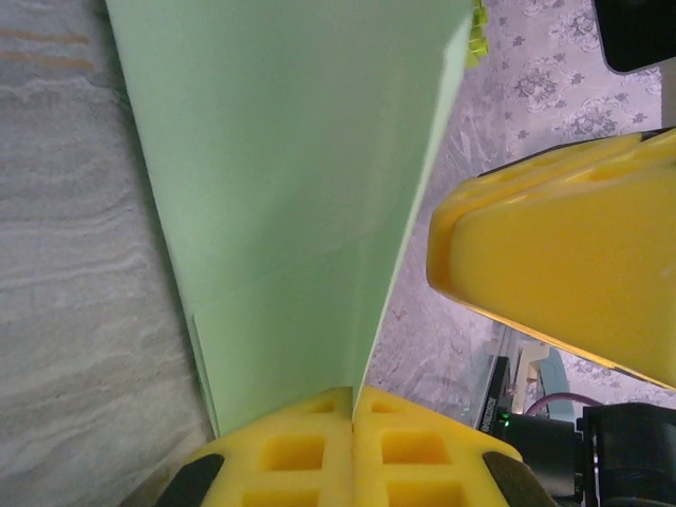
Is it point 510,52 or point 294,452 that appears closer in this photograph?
point 294,452

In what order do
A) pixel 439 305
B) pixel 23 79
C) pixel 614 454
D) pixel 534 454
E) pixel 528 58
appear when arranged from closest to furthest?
pixel 23 79
pixel 439 305
pixel 614 454
pixel 534 454
pixel 528 58

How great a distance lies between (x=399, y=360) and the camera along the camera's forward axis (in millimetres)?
174

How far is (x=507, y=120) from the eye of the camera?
551mm

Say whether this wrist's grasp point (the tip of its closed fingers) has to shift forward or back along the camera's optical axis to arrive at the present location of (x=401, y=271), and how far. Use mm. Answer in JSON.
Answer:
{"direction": "forward", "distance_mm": 83}

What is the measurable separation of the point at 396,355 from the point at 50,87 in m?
0.146

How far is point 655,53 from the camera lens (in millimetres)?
113

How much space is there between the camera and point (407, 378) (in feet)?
0.595

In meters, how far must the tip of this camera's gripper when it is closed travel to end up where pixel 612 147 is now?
0.086

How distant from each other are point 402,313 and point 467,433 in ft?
0.361

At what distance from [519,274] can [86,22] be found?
3.06 inches

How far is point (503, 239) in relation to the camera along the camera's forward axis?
0.070 meters

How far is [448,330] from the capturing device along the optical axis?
0.800 feet

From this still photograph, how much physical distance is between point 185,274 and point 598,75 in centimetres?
57.4

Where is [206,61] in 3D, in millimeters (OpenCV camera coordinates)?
(-25, -35, 74)

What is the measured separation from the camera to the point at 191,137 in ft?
0.243

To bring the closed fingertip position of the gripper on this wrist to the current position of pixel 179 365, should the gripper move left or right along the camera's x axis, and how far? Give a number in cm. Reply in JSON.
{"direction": "left", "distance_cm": 3.1}

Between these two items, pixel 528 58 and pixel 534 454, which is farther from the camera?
pixel 528 58

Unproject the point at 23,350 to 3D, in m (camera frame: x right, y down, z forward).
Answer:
(-0.042, 0.013, 0.053)

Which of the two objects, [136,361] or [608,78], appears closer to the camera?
[136,361]

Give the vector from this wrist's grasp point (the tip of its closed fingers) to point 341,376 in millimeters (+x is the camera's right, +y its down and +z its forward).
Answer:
(-2, -6, 5)

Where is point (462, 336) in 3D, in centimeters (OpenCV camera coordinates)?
(8.0, 5.5, 27.8)

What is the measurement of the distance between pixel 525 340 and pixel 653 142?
1.838 feet

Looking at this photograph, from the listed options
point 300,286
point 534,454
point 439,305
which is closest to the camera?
point 300,286

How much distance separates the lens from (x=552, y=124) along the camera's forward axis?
52.8 cm

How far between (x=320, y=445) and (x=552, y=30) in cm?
58.3

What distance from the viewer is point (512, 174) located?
0.100m
